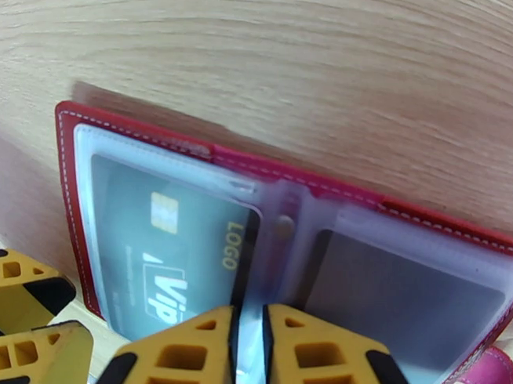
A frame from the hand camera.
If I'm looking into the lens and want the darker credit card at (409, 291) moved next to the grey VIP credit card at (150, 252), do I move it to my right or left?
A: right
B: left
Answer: A: right
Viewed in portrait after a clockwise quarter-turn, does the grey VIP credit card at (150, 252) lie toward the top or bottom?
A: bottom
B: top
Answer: B: top
